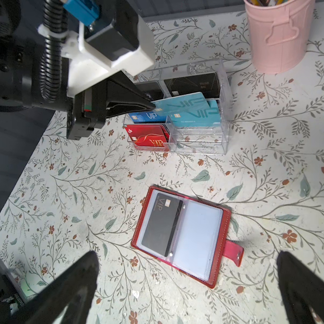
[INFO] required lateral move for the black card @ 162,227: left
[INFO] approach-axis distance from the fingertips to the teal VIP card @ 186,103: 23 cm
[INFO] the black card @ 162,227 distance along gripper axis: 16 cm
